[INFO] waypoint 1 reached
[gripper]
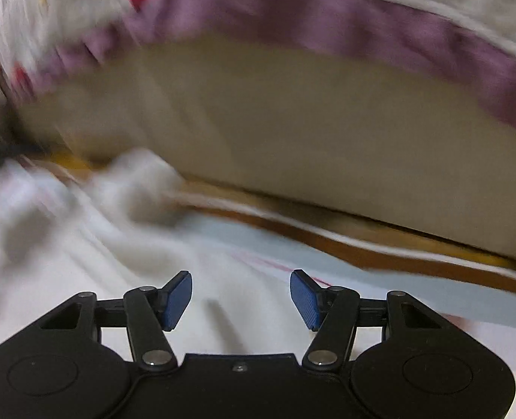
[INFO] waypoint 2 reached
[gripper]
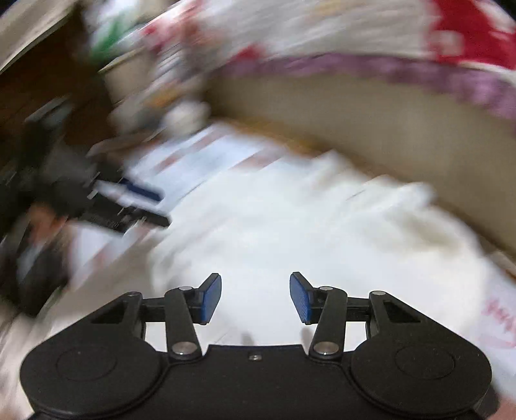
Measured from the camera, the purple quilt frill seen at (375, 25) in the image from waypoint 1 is 11.7 cm away.
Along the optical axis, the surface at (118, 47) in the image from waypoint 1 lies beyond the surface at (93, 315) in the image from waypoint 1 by 16.8 cm.
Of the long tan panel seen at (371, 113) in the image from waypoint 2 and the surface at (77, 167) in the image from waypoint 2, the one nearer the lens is the surface at (77, 167) in the image from waypoint 2.
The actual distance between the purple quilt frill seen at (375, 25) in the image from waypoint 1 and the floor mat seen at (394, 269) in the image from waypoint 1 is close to 17.8 cm.
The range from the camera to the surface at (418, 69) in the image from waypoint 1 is 13.2 cm.
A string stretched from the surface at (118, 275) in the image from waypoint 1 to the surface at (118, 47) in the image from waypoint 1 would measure 24.1 cm.
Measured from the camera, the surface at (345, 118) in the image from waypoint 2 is 41.5 cm away.
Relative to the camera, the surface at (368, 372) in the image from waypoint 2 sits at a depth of 4.4 cm.
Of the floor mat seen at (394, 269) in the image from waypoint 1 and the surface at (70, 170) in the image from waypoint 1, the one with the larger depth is the surface at (70, 170) in the image from waypoint 1.
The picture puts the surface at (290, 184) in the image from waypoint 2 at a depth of 34.2 cm.
